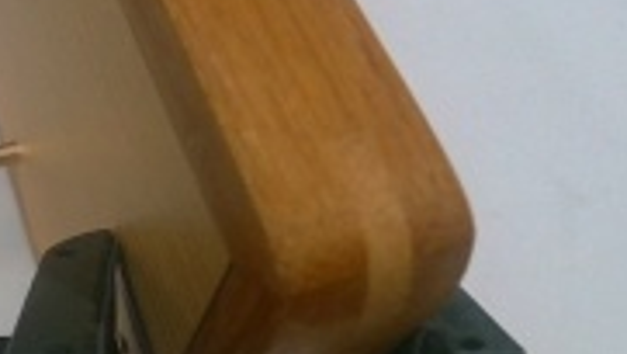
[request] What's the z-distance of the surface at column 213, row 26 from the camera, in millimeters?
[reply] approx. 70 mm
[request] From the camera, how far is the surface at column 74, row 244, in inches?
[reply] approx. 4 in
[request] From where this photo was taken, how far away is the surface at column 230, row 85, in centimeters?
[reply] approx. 7 cm
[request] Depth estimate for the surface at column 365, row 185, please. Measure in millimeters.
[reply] approx. 66 mm
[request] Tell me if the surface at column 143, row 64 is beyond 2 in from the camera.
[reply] yep
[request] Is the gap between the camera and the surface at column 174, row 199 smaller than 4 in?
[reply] yep
